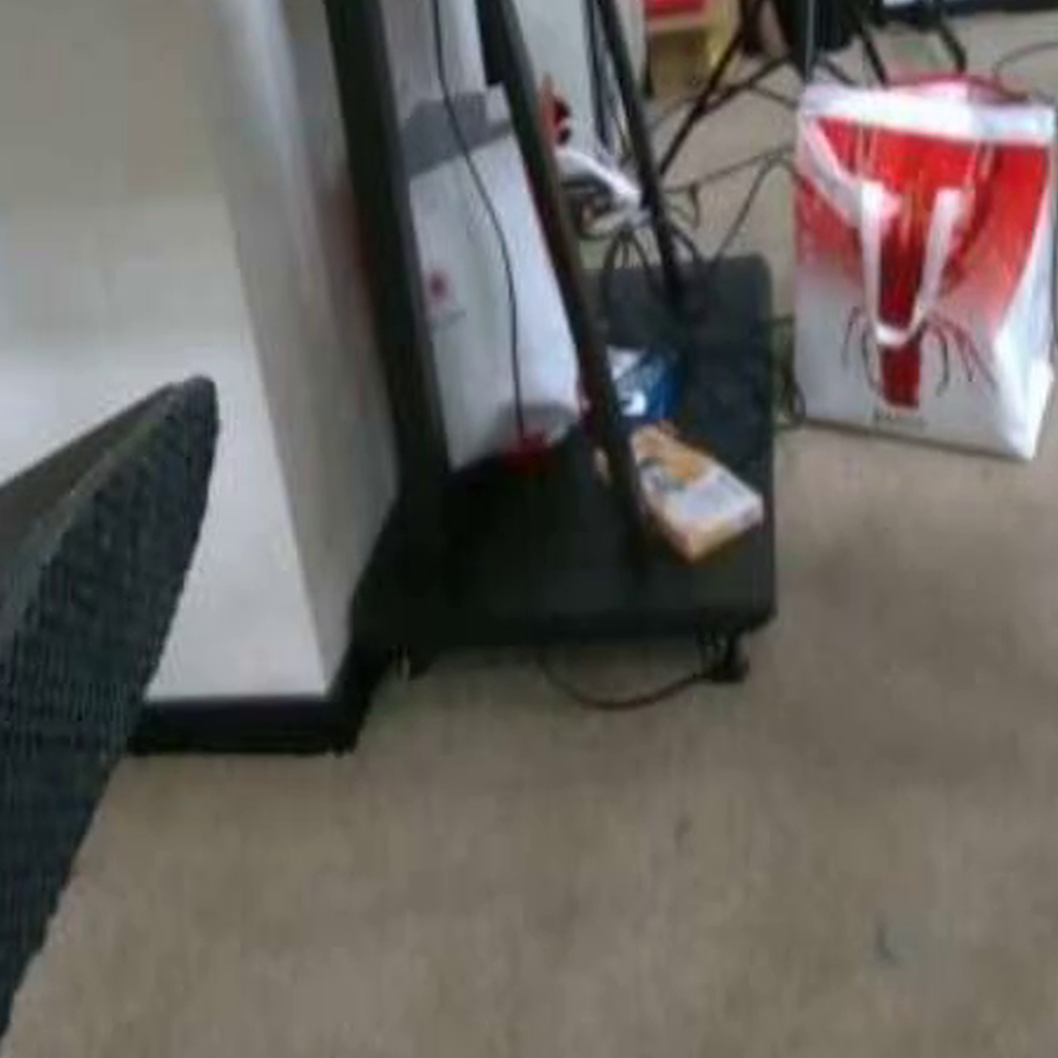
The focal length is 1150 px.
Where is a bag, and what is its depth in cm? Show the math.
Position in the image: (922, 225)
Edge pixels: (797, 263), (1052, 268)
Size in pixels = sqrt((1052 - 797)^2 + (268 - 263)^2) = 255 px
Physical size ≈ 27.2 cm
Depth = focal length * physical size / size in pixels = 1150 * 27.2 / 255 = 122.7 cm
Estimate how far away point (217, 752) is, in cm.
108.1
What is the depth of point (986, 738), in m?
0.964
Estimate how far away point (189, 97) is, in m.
0.872
